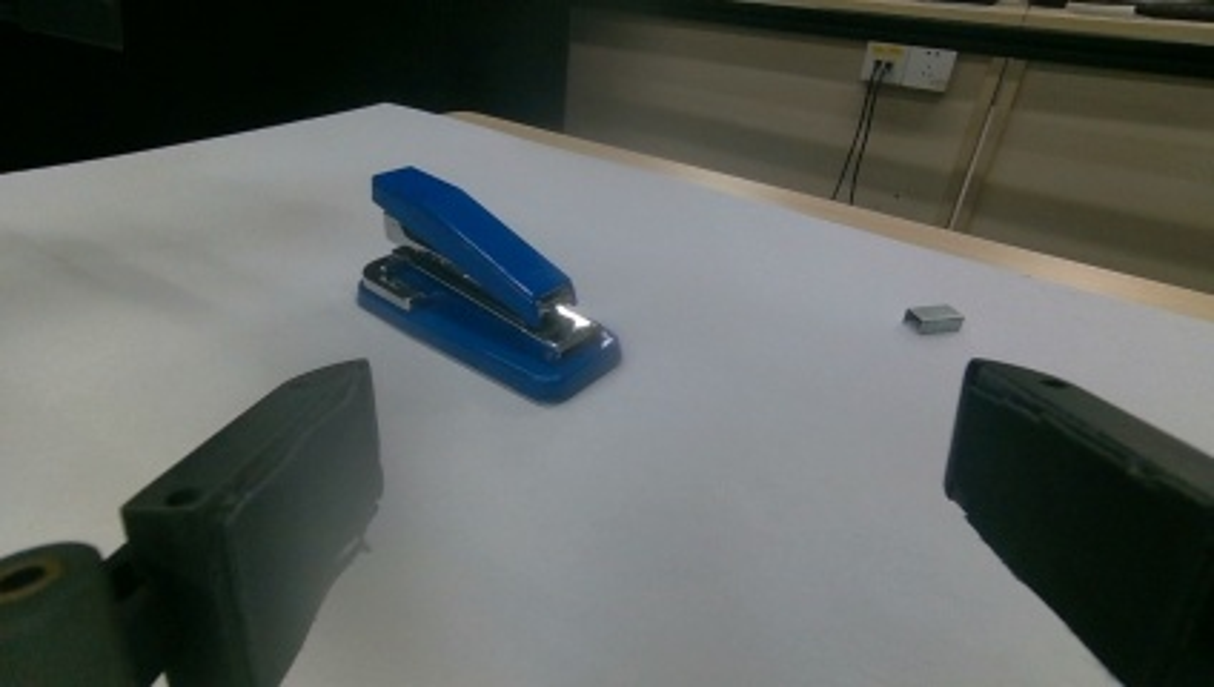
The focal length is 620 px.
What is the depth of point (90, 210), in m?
0.39
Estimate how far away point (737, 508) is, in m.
0.20
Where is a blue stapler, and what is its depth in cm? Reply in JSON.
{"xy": [465, 287], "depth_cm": 27.4}
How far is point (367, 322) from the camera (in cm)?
28.9
